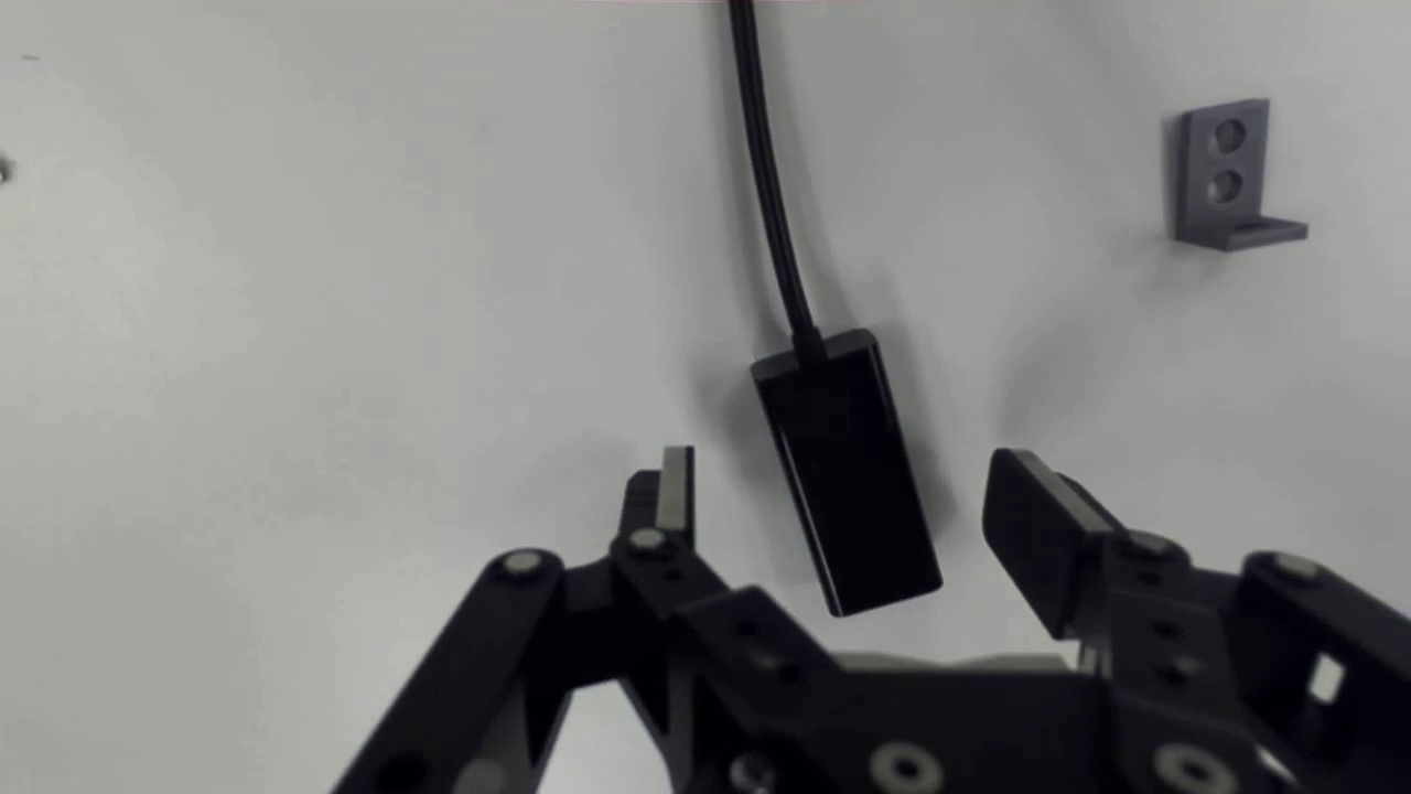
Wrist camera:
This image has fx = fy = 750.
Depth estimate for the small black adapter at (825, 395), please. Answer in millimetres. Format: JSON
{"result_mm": 160}

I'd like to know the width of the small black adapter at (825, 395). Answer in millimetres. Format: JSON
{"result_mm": 26}

